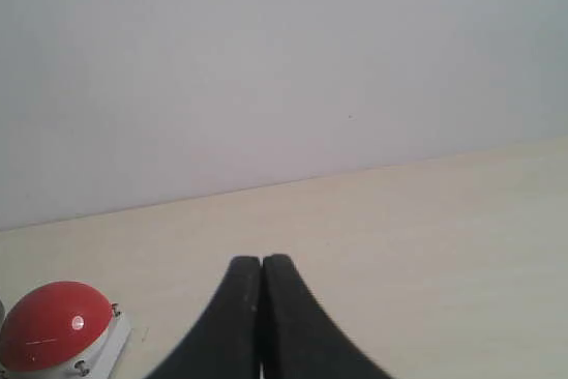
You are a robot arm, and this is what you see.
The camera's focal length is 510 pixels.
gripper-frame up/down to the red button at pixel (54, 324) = 7.8 in down
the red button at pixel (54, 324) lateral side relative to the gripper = Left
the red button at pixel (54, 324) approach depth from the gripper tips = 9.2 in
